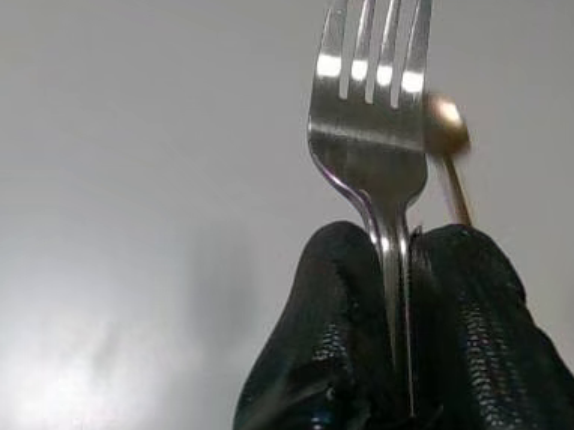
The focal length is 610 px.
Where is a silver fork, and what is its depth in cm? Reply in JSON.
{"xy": [365, 134], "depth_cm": 12.1}
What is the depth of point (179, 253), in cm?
27.4
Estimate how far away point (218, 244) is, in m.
0.28
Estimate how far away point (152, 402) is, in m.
0.22
